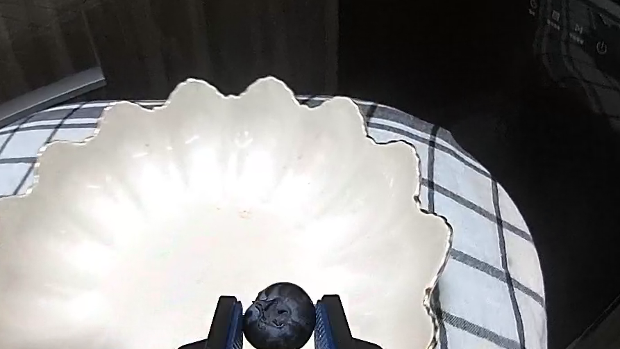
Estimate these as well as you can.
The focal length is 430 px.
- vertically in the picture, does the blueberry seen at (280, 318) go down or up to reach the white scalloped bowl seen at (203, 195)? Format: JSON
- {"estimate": "up"}
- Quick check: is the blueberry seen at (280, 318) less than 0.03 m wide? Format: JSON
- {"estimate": true}
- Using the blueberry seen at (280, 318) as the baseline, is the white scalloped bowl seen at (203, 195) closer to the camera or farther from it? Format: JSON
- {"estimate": "farther"}
